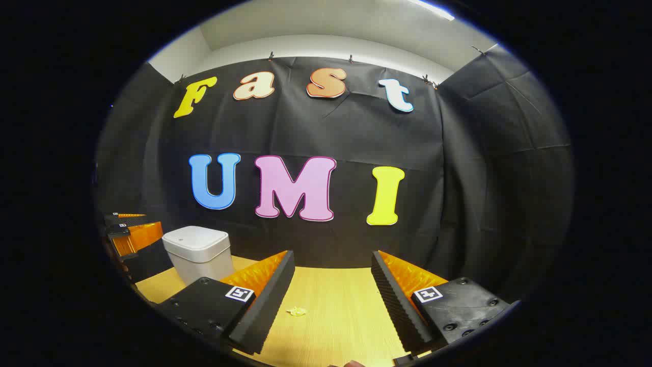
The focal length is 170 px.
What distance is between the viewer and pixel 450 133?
0.729 metres

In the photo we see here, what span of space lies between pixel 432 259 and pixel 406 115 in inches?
38.30

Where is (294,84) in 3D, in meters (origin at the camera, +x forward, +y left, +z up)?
(0.716, 0.194, 0.653)

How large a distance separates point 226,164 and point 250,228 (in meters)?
0.377

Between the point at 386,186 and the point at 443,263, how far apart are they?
636 mm

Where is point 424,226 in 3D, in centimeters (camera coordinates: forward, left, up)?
(76.8, -52.7, -24.3)

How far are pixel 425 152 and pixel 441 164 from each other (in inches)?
5.84

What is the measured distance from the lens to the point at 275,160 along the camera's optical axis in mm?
702

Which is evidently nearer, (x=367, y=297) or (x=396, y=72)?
(x=367, y=297)

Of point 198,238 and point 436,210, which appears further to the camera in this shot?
point 436,210

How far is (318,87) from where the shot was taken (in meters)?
0.737

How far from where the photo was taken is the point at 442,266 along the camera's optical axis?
66.1 centimetres

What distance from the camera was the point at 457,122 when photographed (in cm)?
68.0

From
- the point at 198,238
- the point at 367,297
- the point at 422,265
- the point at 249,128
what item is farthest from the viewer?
the point at 422,265

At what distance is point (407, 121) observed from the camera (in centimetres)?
76.6

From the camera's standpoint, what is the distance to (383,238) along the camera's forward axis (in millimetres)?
767

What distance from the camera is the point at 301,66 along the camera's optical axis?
72.2 centimetres
